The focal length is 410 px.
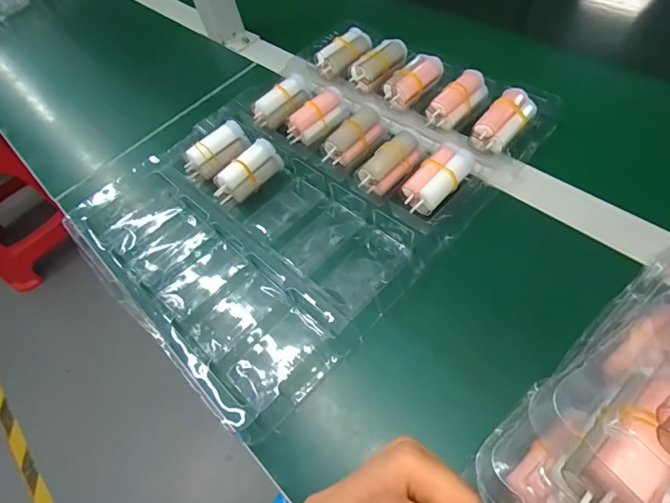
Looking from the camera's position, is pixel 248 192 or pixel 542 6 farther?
pixel 542 6

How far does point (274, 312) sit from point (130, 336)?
2.822ft

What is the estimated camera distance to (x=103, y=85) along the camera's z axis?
723mm

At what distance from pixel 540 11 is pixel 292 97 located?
94.7 centimetres

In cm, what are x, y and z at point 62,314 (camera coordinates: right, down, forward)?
(-67.9, 15.7, 102.4)

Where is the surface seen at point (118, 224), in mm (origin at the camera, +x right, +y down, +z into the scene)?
(-203, -25, 385)

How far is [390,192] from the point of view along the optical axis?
1.196 ft

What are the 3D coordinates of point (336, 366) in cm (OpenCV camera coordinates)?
(0.1, 8.4, 30.1)

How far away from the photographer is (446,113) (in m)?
0.389

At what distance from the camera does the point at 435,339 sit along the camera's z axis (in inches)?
12.37

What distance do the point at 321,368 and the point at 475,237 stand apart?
166mm

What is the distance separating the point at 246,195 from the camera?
38.3 centimetres

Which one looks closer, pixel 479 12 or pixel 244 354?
pixel 244 354

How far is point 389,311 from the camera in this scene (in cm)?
31.6

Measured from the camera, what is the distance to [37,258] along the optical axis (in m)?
0.958

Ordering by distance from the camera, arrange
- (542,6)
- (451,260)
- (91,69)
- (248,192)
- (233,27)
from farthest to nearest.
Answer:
(542,6), (91,69), (233,27), (248,192), (451,260)

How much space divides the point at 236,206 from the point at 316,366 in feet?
0.553

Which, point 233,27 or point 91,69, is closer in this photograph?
point 233,27

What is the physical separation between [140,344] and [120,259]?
0.784m

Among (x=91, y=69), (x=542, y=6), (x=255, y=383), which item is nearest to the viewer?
(x=255, y=383)

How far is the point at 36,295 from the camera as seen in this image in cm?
102.0

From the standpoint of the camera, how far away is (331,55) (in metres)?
0.451

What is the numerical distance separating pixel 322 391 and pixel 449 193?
190mm
